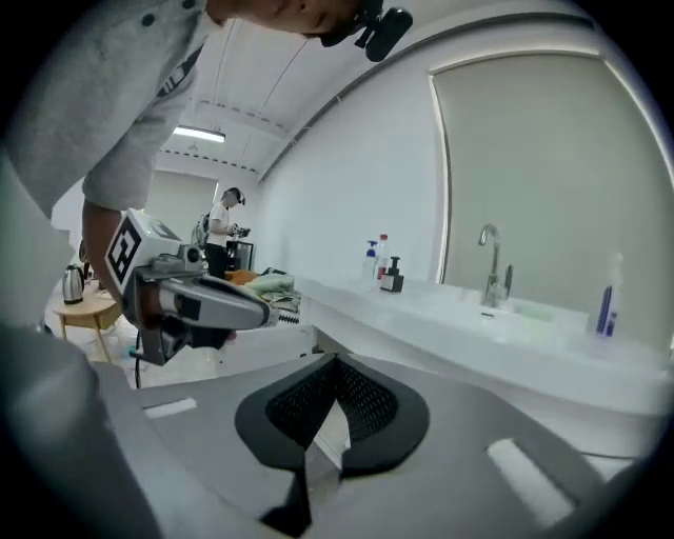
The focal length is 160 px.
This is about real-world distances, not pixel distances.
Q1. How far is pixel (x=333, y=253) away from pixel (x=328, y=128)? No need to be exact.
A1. approx. 164 cm

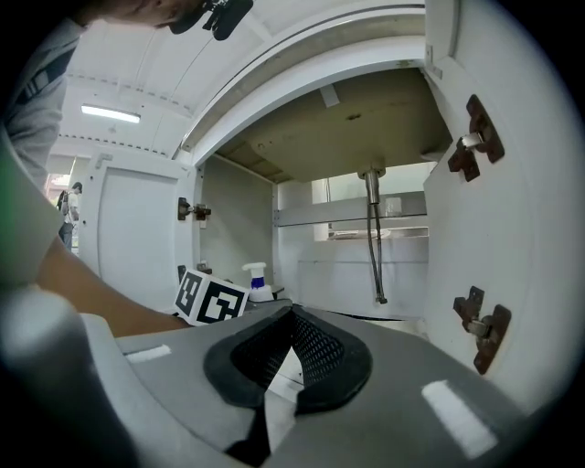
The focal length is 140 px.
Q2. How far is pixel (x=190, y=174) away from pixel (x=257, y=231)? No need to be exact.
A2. approx. 34 cm

